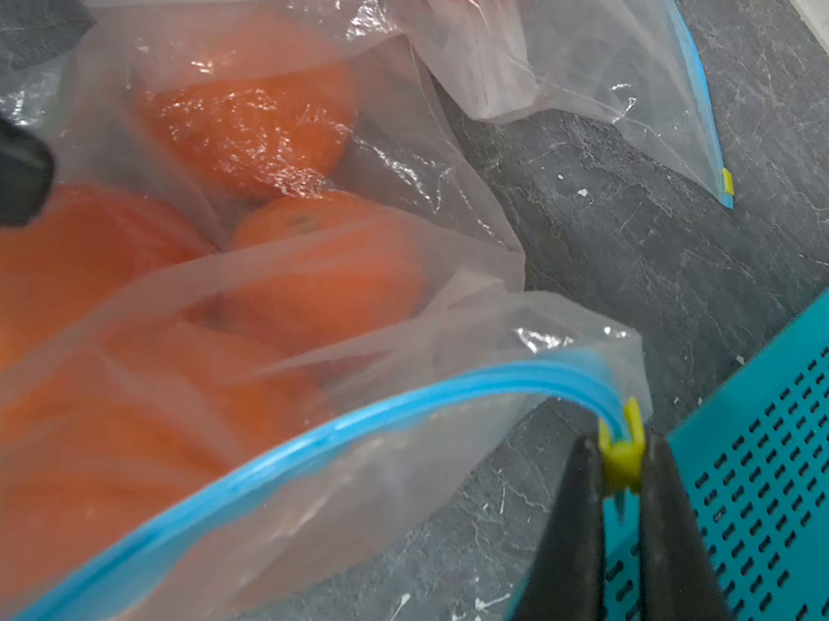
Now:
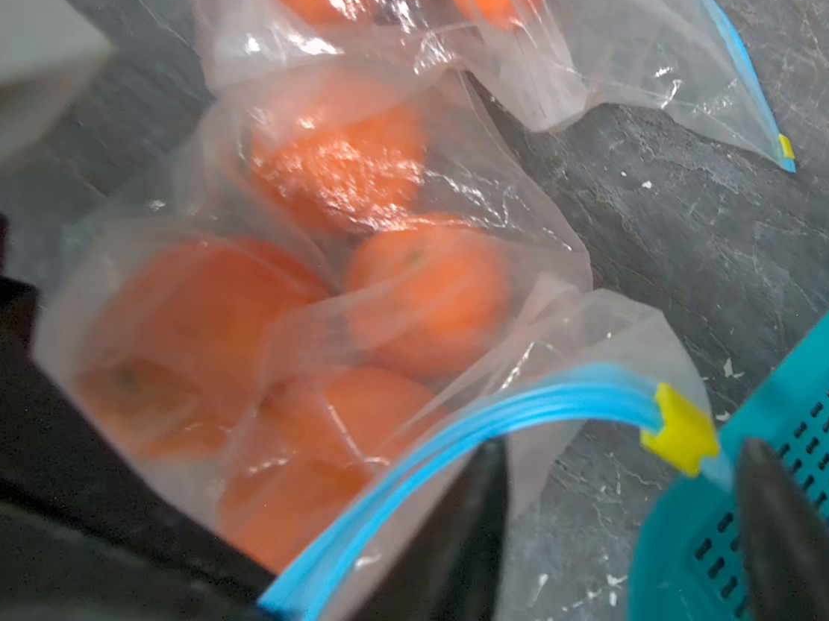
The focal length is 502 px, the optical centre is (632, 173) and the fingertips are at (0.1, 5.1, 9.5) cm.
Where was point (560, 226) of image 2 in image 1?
[498, 221]
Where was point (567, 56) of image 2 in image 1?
[522, 51]
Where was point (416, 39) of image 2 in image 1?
[353, 0]
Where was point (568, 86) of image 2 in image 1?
[518, 80]
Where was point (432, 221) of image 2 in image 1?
[352, 194]
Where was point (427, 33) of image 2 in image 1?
out of view
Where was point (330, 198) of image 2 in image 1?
[233, 151]
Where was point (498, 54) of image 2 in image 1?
[447, 26]
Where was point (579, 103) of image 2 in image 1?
[527, 100]
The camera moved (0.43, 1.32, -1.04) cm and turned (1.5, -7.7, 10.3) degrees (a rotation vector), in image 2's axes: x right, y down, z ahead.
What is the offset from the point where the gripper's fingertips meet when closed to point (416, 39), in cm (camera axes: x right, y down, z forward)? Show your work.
Match in image 1: (353, 0)
Lens distortion: small, but non-square pixels can throw off triangulation
Estimated depth ≈ 27.8 cm
Right of the camera ≈ -11.9 cm
Down from the camera ≈ -7.0 cm
From the fingertips = (right, down, depth) - fingertips = (-11.9, -7.0, 27.8) - (0.1, 5.1, 9.5) = (-12.0, -12.1, 18.3) cm
Is that point where the fingertips would close? no
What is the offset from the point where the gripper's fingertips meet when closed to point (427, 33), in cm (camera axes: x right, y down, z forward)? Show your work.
Match in image 1: out of view, so can't triangulate
Estimated depth ≈ 28.4 cm
Right of the camera ≈ -11.5 cm
Down from the camera ≈ -7.4 cm
From the fingertips = (right, down, depth) - fingertips = (-11.5, -7.4, 28.4) - (0.1, 5.1, 9.5) = (-11.6, -12.5, 18.9) cm
Is that point where the fingertips would close? no
